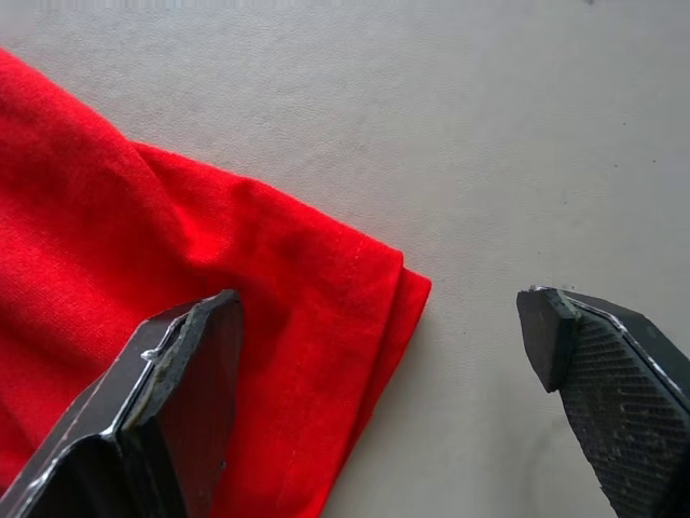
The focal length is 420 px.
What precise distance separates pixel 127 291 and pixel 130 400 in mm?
45

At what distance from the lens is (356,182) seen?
0.124 meters

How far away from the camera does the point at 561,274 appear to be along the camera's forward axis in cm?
12.7

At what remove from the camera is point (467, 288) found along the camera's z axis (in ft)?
0.401

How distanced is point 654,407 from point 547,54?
0.113 meters

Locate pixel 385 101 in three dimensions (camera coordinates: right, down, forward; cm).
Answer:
(1.2, -4.7, 12.7)

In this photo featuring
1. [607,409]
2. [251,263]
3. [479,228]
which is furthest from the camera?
[479,228]

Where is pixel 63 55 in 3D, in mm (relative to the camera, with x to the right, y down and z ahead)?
(-79, -57, 117)

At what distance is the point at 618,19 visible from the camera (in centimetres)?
13.6

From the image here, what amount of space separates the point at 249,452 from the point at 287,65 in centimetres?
10.6

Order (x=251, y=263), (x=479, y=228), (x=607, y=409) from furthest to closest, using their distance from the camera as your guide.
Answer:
(x=479, y=228), (x=251, y=263), (x=607, y=409)

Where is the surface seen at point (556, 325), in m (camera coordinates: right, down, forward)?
(0.041, 0.013, 0.082)

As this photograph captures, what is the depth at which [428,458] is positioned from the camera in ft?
0.378

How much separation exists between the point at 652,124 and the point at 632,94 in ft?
0.039

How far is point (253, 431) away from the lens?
3.93 inches

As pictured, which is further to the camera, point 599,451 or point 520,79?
point 520,79

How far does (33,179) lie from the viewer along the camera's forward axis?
96 mm

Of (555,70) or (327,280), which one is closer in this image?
(327,280)

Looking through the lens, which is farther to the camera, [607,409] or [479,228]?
[479,228]

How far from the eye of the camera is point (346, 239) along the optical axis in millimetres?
104

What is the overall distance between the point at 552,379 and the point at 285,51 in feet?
0.367

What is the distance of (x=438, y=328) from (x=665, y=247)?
0.260 feet

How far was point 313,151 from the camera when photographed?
0.124 m
